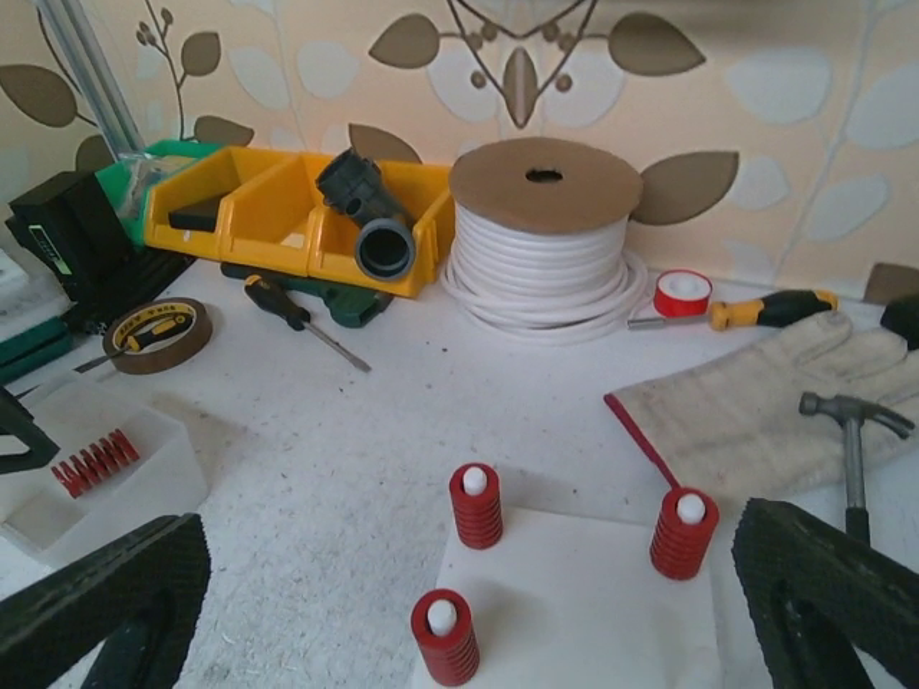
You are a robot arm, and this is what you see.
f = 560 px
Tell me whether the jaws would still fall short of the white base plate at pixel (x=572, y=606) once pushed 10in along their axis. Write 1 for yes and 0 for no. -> 0
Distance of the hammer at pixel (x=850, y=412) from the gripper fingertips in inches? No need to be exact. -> Measured at the fingertips, my distance to the hammer at pixel (x=850, y=412) is 15in.
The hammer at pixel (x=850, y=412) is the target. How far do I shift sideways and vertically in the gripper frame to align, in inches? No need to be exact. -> To line the gripper up with the hammer at pixel (x=850, y=412) in its own frame, it should move 10in right and 6in down.
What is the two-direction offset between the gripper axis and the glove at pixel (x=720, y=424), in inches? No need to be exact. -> To center the glove at pixel (x=720, y=424) on the tool axis, the gripper moves 7in right and 6in down.
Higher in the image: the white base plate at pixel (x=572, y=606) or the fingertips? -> In the image, the fingertips appear higher than the white base plate at pixel (x=572, y=606).
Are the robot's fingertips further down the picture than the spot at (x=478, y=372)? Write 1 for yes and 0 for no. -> 1.
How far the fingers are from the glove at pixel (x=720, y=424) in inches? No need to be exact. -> The separation between the fingertips and the glove at pixel (x=720, y=424) measures 14in.
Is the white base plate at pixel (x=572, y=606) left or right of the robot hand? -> With respect to the fingers, the white base plate at pixel (x=572, y=606) is located on the right.
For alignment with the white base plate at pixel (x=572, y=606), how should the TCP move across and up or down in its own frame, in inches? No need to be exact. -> To line the gripper up with the white base plate at pixel (x=572, y=606) in its own frame, it should move 3in right and 8in down.
